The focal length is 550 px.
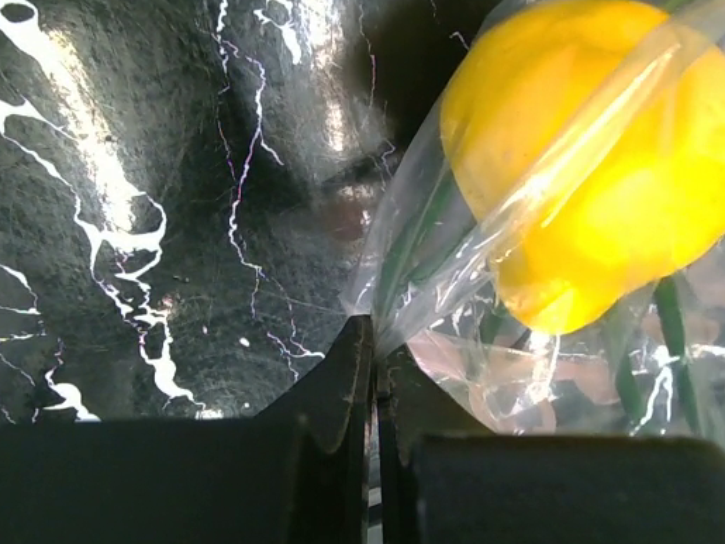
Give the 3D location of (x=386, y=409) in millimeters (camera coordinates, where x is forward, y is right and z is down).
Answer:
(87, 4, 22)

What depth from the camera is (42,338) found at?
0.610ft

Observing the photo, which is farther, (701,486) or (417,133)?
(417,133)

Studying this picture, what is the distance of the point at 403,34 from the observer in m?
0.169

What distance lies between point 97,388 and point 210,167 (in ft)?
0.301

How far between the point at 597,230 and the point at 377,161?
0.083 metres

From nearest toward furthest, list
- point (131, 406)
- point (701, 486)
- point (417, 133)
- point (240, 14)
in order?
1. point (701, 486)
2. point (240, 14)
3. point (417, 133)
4. point (131, 406)

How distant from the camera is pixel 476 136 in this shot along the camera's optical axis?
13.1cm

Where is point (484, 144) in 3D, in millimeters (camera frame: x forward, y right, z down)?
(129, 29, -30)

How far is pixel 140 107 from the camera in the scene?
161 mm

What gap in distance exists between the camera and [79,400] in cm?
20.0

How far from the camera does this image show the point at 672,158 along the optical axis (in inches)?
4.77

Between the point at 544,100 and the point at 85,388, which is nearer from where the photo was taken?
the point at 544,100

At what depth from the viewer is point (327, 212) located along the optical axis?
190 millimetres

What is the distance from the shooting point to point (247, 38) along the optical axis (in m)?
0.159

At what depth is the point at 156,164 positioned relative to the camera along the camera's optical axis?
0.169 meters

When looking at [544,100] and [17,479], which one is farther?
[544,100]

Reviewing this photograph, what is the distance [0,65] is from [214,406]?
0.437 ft

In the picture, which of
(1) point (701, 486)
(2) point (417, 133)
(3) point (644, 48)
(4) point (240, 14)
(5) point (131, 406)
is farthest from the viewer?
(5) point (131, 406)

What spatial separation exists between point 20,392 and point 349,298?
119 mm

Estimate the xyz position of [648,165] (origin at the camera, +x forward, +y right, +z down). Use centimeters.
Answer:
(12.1, 6.5, -2.4)

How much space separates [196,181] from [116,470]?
15.2 cm
